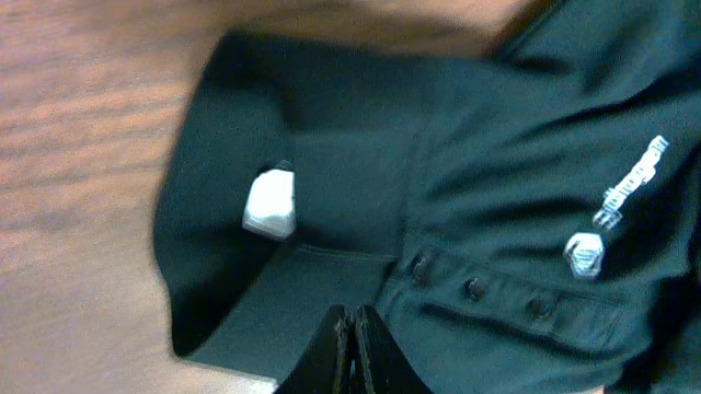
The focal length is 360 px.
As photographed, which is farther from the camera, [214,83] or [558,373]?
[558,373]

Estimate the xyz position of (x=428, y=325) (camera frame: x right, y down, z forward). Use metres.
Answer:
(0.039, 0.066, 0.183)

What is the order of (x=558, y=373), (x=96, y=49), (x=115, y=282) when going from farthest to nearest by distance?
(x=558, y=373) > (x=115, y=282) > (x=96, y=49)

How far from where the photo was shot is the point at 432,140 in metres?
0.166

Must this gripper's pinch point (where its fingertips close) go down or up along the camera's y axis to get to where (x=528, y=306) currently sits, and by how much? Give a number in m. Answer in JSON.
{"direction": "down", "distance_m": 0.026}

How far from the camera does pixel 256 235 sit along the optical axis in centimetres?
17.2

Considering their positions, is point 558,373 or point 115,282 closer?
point 115,282

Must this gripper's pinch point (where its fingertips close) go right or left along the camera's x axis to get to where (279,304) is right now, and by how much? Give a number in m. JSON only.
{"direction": "left", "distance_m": 0.032}

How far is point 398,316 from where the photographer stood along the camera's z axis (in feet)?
0.586

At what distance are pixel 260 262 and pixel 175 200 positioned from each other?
0.155 ft

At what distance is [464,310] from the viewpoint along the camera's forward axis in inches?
7.33

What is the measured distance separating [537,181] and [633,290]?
8.9 cm

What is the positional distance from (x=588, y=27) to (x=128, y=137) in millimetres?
217

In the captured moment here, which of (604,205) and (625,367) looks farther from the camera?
(625,367)

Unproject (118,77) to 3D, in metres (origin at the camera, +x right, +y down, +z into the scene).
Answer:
(-0.101, -0.052, 0.152)

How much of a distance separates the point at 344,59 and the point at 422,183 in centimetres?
6.7

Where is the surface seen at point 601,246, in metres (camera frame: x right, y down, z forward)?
(0.137, 0.027, 0.194)

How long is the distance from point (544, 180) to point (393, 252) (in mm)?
88

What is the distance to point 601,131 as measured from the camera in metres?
0.182

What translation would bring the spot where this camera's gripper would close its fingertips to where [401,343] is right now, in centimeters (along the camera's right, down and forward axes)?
(2.5, 4.1, 8.5)

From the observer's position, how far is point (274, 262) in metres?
0.162

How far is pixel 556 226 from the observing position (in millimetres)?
189

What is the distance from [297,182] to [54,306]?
0.139 metres

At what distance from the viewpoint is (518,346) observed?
0.193 meters

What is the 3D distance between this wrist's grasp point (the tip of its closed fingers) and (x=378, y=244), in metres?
0.081

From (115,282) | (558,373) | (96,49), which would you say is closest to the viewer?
(96,49)

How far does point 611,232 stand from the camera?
195mm
